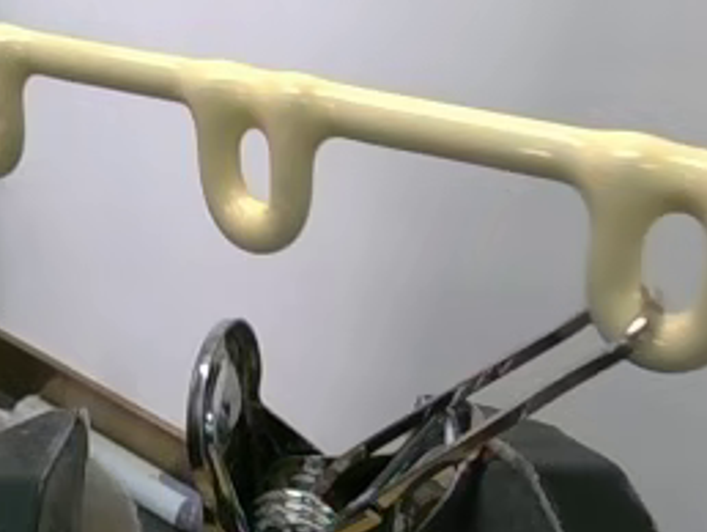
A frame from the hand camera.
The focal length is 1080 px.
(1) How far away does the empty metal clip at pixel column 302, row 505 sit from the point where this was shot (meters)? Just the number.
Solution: 0.098
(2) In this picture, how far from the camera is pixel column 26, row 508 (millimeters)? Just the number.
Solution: 74
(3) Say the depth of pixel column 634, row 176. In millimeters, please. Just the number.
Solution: 91
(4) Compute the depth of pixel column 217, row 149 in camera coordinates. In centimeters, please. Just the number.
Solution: 10.5
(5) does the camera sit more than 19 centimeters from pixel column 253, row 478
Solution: No.
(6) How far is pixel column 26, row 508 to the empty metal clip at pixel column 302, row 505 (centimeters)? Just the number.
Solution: 3.0
